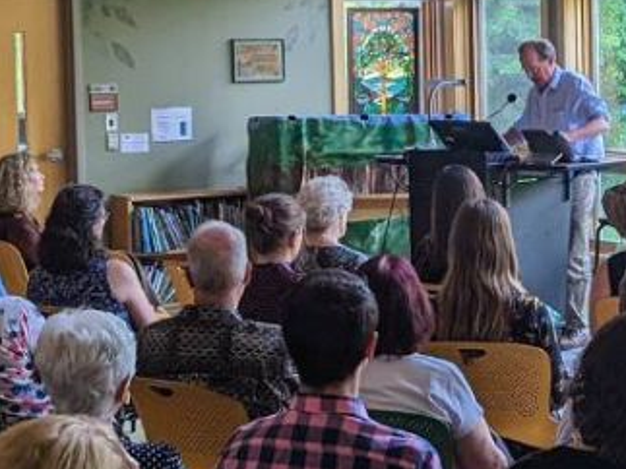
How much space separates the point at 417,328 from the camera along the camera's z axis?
4154mm

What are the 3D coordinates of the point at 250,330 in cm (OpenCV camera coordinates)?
(-16, 25, 453)

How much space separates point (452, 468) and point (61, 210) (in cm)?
222

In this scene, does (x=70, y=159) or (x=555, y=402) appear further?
(x=70, y=159)

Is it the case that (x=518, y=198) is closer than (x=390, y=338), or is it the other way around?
(x=390, y=338)

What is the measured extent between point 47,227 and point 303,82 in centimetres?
581

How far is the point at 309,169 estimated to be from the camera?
10.9m

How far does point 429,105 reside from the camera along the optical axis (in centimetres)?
1183

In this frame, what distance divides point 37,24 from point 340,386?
774 centimetres

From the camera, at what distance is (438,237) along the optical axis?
7047 millimetres

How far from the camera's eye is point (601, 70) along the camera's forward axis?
11011 mm

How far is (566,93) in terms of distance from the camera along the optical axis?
32.2ft

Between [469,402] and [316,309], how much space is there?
0.78 m

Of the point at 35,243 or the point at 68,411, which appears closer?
the point at 68,411

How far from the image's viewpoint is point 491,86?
468 inches

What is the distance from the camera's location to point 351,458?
126 inches

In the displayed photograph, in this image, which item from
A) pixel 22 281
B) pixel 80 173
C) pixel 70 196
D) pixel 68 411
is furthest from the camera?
pixel 80 173

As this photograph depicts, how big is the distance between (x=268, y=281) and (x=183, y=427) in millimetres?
1085

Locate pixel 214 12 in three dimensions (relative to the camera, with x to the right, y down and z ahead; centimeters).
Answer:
(-63, -143, 1112)

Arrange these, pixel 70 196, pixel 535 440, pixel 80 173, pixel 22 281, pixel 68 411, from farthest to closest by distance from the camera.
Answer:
pixel 80 173, pixel 22 281, pixel 70 196, pixel 535 440, pixel 68 411

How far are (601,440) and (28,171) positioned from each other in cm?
426

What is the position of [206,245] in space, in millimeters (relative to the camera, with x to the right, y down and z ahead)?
(-290, 29, 4720)

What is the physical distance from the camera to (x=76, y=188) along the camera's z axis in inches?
231
